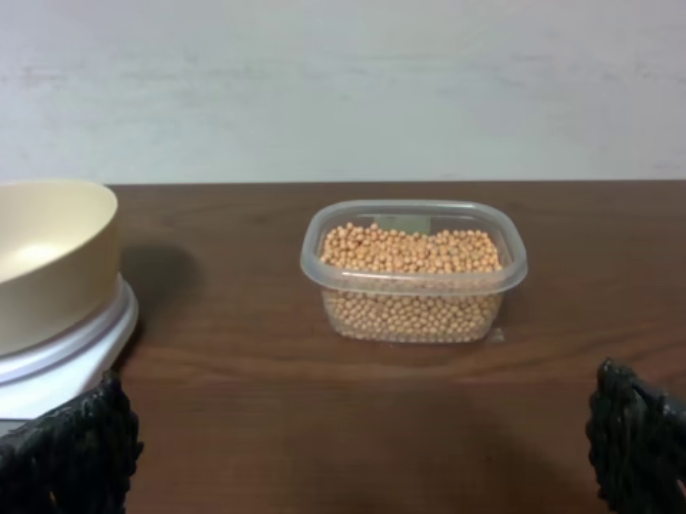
Tell me the distance from the viewpoint to pixel column 282, row 330. In m, please.
0.372 m.
When you look at this photo, can you tell me which of the two, pixel column 642, row 483 or pixel column 618, row 26, is positioned farther away from the camera that took it?
Pixel column 618, row 26.
Is pixel column 207, row 247 more in the foreground than pixel column 105, row 414?
No.
is pixel column 36, row 453 nearer to camera compared to pixel column 317, row 176
Yes.
